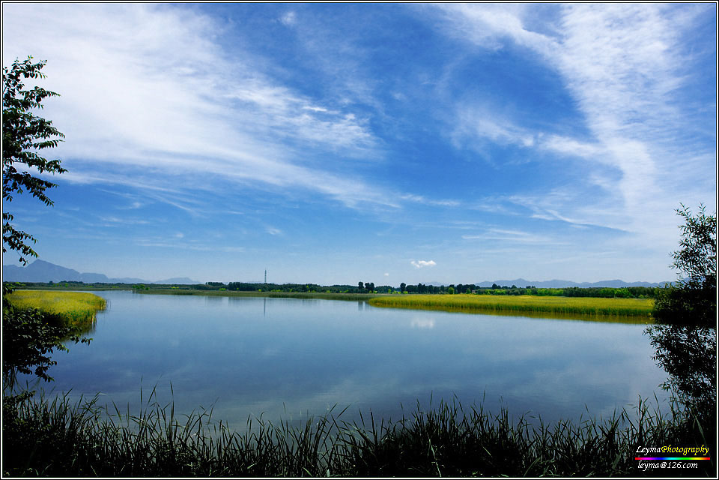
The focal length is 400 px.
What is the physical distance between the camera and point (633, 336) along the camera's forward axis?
66.6ft

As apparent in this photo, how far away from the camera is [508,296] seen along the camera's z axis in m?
50.2

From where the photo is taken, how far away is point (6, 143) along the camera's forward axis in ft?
11.8

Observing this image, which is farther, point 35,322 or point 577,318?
point 577,318

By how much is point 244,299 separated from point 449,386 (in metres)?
55.1

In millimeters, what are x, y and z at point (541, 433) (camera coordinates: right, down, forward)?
(3061, 3263, 6805)

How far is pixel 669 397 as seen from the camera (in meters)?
9.08

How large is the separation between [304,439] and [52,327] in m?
2.95

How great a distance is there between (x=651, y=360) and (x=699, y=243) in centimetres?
1053

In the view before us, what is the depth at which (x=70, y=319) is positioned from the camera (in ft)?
60.4

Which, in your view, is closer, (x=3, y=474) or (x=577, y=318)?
(x=3, y=474)

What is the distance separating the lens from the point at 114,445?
4.45 m

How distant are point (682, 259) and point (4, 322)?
8706 millimetres

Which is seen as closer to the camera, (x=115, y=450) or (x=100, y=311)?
(x=115, y=450)

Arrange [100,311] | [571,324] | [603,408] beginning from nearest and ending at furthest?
[603,408] < [571,324] < [100,311]

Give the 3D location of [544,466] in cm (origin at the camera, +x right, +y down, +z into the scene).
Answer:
(191, 233, 416)

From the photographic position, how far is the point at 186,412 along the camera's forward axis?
311 inches

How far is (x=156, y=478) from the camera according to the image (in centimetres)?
333

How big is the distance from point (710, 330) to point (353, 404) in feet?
21.1

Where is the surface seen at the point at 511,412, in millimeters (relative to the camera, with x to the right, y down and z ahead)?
(3099, 3512, 8250)

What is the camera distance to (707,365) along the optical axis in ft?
19.9

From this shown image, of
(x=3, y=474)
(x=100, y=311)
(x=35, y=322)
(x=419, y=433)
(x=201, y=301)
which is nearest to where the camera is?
(x=3, y=474)

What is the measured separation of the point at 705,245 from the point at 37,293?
36043mm
